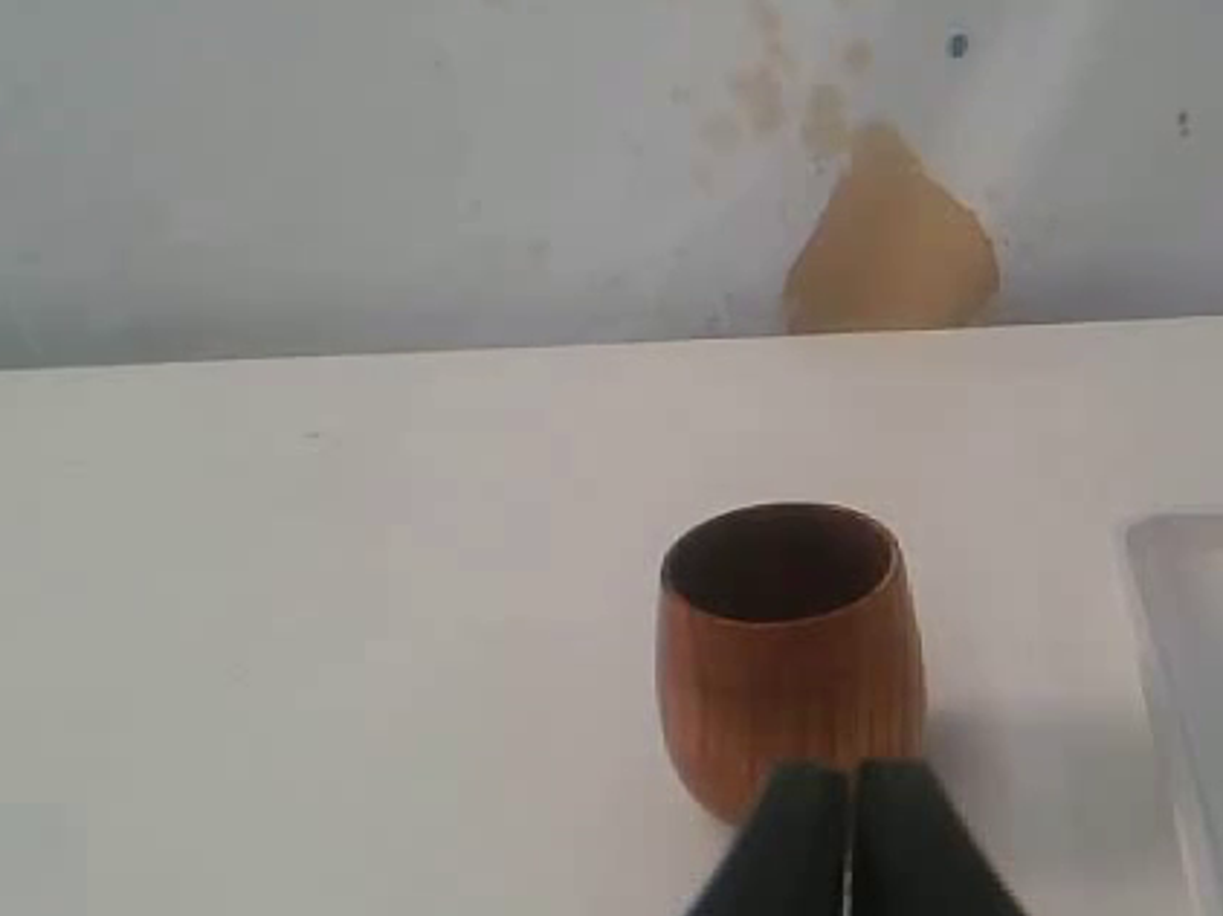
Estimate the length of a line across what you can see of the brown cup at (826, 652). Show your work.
Real size ≈ 7.1 cm
Endpoints: (658, 676), (919, 639)
Size in the image = sqrt((919 - 658)^2 + (676 - 639)^2) = 264 px
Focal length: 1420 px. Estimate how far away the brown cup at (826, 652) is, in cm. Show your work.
Depth = focal length * real size / size in the image = 1420 * 7.1 / 264 = 38.2 cm
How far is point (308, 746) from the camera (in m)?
0.460
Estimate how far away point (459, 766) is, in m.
0.447
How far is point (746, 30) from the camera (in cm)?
72.1
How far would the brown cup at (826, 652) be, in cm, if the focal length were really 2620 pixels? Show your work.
Depth = focal length * real size / size in the image = 2620 * 7.1 / 264 = 70.5 cm
